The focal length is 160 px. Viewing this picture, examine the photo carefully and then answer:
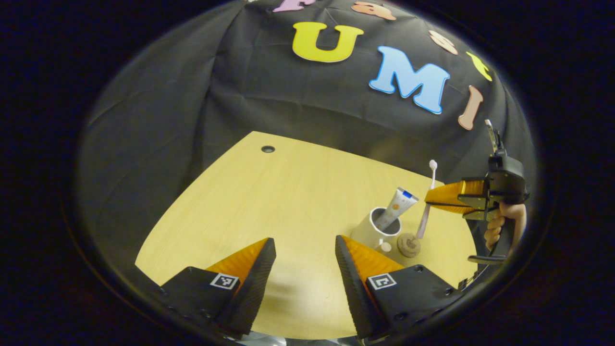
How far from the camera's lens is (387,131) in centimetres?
64.9

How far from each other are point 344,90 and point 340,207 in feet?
1.879

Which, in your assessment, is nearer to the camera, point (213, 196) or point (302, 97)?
point (213, 196)

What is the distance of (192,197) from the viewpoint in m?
0.323

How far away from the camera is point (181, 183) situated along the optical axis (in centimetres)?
65.9

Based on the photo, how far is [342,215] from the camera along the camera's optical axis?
39.0cm

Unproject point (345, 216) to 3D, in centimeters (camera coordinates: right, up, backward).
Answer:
(10.3, -12.8, -39.1)

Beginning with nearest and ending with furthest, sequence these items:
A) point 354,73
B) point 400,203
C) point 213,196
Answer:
point 400,203
point 213,196
point 354,73

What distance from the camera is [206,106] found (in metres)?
0.669

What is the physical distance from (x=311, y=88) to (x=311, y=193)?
0.538 metres

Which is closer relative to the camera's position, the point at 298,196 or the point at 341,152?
the point at 298,196

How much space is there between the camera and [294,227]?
1.091 ft

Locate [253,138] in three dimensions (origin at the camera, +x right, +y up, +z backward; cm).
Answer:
(-25.4, 19.4, -66.5)

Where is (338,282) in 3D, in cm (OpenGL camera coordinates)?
(6.4, -24.8, -23.0)

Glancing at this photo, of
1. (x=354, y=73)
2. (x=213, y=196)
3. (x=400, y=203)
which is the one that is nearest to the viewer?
(x=400, y=203)

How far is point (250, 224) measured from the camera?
311 mm

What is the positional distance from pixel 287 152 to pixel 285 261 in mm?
465

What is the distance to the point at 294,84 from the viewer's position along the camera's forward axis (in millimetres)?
591

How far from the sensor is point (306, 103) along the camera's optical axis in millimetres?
645

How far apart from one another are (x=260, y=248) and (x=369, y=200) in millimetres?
423

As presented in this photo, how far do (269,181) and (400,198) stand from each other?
0.352 meters

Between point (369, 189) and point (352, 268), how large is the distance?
46.9 cm
